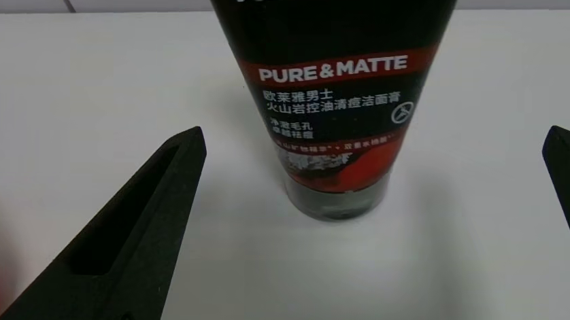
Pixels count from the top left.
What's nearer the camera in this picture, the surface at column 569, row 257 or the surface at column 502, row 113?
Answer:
The surface at column 569, row 257.
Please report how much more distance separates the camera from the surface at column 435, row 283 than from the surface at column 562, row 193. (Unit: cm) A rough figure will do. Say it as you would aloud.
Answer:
Eight centimetres.
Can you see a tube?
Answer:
Yep.
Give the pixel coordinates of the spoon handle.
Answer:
Spoon handle not visible.
